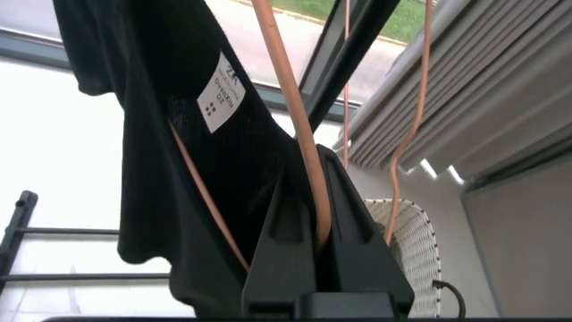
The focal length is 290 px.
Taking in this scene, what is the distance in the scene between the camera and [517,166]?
133.7 centimetres

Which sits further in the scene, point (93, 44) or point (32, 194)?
point (32, 194)

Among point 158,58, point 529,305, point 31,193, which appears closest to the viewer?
point 158,58

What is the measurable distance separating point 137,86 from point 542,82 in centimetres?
126.0

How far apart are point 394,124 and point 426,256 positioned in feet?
1.739

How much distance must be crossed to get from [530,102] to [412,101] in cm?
43.6

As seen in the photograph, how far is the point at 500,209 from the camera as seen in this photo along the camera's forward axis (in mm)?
1404

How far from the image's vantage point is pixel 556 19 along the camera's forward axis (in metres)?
0.770

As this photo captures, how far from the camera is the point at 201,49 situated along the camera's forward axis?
21.9 cm

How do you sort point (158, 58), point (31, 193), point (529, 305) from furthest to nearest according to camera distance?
point (529, 305), point (31, 193), point (158, 58)

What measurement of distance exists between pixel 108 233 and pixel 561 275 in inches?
68.40

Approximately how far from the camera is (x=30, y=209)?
2.794 ft

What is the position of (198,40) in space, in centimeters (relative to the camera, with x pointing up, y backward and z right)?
(9.1, -21.9, -6.5)

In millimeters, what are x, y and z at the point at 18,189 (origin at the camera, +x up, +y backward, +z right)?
(-83, -843, -786)

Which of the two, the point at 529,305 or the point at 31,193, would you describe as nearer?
the point at 31,193

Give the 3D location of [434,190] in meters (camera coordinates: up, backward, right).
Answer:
(-0.159, -1.543, 0.809)

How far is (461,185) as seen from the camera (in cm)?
160.8

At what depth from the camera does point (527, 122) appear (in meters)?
1.138

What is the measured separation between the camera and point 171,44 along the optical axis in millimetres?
237

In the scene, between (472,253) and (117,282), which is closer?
(117,282)

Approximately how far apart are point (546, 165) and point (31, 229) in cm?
194.3

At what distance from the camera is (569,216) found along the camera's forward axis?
3.789ft

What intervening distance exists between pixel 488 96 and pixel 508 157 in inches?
19.01
